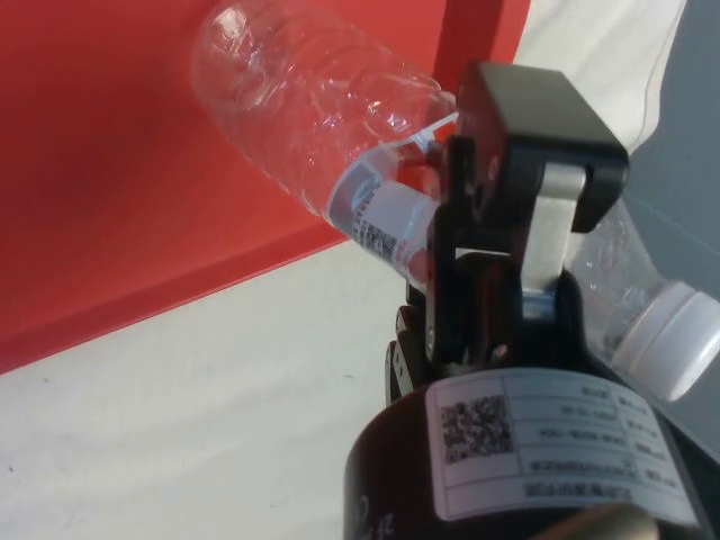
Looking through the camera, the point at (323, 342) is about 514 mm away.
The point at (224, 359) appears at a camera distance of 454 mm.
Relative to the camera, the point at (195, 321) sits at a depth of 412 mm.
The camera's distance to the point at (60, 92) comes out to 276 mm.
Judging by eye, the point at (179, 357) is 424 mm from the camera.
